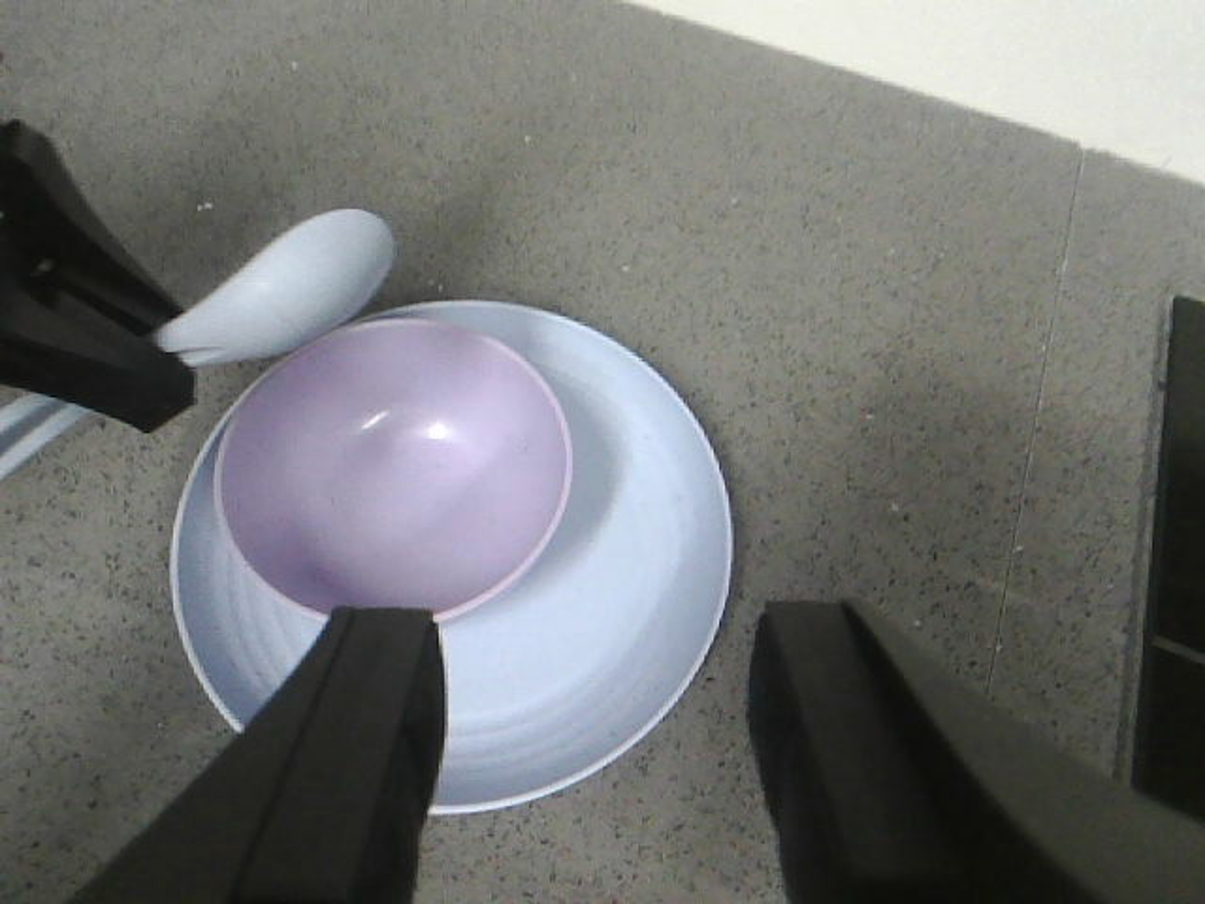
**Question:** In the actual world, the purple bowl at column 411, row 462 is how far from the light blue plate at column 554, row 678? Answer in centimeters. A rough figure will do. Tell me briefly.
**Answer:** Close to 11 cm.

